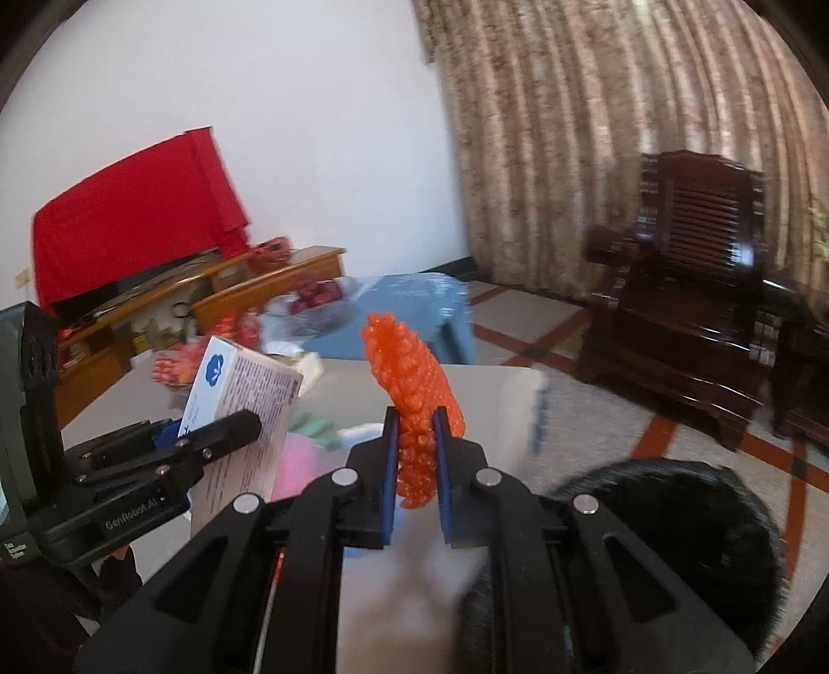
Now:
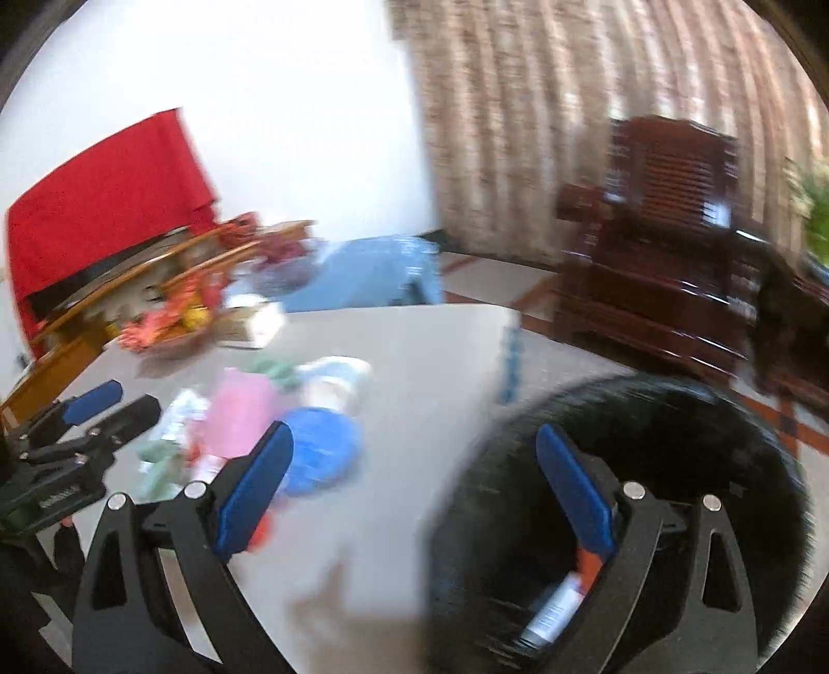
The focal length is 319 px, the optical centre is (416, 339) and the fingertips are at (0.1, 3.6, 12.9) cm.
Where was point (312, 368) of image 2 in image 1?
[353, 433]
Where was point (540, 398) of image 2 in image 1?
[564, 481]
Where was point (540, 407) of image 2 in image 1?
[564, 490]
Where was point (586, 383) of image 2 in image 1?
[605, 467]
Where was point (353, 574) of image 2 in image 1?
[389, 623]
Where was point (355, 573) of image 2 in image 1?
[391, 622]
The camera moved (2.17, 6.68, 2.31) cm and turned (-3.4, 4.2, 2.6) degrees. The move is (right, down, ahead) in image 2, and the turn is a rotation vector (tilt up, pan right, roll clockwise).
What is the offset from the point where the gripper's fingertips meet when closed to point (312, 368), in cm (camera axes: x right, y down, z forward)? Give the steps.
In image 1: (353, 433)
Lens distortion: too large to triangulate
Depth ≈ 35.8 cm
Right of the camera ≈ -12.1 cm
Down from the camera ≈ 3.3 cm
Offset = (right, down, depth) − fingertips = (-12.1, 3.3, 35.8) − (0.1, 3.6, 12.9) = (-12.2, -0.3, 22.9) cm
Between the fingers? no
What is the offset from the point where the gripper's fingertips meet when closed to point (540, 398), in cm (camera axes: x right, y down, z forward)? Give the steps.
In image 1: (564, 481)
Lens distortion: too large to triangulate
Depth ≈ 26.7 cm
Right of the camera ≈ 11.1 cm
Down from the camera ≈ 5.3 cm
Offset = (right, down, depth) − fingertips = (11.1, 5.3, 26.7) − (0.1, 3.6, 12.9) = (11.0, 1.7, 13.8) cm
Between the fingers? no
